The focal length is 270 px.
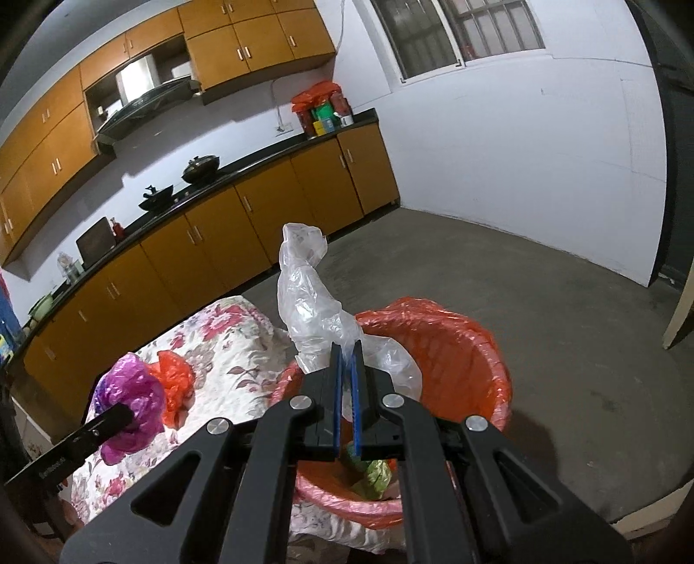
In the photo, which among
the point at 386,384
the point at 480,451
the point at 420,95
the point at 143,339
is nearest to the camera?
the point at 480,451

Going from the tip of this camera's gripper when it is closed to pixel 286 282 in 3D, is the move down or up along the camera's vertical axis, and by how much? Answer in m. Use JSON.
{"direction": "up", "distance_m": 0.036}

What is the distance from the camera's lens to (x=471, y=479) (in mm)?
49

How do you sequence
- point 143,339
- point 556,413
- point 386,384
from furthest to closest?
1. point 143,339
2. point 556,413
3. point 386,384

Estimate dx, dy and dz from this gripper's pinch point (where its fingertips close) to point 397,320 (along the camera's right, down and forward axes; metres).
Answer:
(0.070, 0.018, 0.240)

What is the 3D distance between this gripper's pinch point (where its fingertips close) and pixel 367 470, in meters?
0.307

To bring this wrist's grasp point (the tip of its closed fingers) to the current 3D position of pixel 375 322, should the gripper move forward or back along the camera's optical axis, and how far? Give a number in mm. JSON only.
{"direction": "forward", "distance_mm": 251}

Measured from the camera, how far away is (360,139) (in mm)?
1784

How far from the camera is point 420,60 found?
1282 millimetres

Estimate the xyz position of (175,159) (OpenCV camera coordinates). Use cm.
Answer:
(-139.1, -100.1, 168.1)

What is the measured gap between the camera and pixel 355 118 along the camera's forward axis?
1906 mm

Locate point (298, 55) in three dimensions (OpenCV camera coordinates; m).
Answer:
(-0.373, -1.750, 1.491)

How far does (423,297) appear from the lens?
1.157 metres

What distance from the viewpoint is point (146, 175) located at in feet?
5.257

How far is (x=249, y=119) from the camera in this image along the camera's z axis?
184.3 centimetres

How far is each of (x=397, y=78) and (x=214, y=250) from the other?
1.722 metres

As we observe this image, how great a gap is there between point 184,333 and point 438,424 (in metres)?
0.619

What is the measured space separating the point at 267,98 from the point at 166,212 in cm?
130.1

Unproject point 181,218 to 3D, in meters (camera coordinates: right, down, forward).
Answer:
(-1.050, -0.406, 1.443)

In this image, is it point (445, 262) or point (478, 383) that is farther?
point (445, 262)

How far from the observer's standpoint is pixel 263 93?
1.802 meters

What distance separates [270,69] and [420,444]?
230.3cm

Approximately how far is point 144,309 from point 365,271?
1.543m

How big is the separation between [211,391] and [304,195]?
161.3 centimetres

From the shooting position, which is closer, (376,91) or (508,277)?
(508,277)

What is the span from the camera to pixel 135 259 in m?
1.359

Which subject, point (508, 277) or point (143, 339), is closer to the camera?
point (508, 277)
